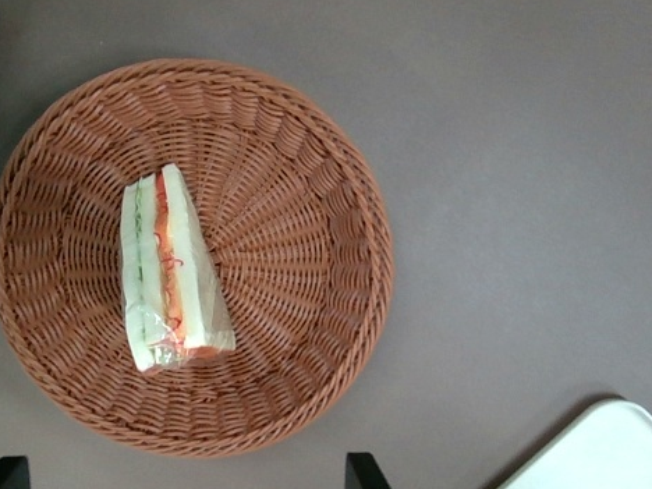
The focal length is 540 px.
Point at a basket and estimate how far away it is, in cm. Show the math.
Pixel: (287, 208)
Edge pixels: (150, 451), (227, 64)
Span in pixels = sqrt((227 - 150)^2 + (451 - 64)^2) = 395 px
Actual span ≈ 28.9 cm
Depth = focal length * actual span / span in pixels = 540 * 28.9 / 395 = 39.5 cm
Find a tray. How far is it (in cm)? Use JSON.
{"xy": [603, 488], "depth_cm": 47.9}
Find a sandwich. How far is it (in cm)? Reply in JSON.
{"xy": [170, 273], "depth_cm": 34.4}
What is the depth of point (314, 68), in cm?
40.6
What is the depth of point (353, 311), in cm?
40.8
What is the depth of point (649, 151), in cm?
41.5
